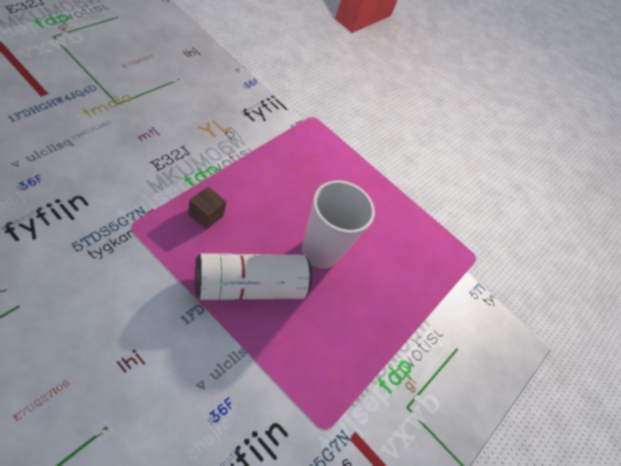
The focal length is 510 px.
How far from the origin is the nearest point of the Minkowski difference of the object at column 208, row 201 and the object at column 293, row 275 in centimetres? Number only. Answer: 5.5
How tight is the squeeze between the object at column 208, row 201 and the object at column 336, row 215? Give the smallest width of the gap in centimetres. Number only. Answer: 10.7
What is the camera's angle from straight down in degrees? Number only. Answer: 36
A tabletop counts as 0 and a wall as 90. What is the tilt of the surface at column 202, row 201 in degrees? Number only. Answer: 1
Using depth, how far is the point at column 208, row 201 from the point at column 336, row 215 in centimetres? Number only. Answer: 16.5
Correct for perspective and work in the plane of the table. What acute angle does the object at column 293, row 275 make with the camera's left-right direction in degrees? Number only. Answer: 8
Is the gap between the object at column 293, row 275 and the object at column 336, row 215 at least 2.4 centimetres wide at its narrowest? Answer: No.
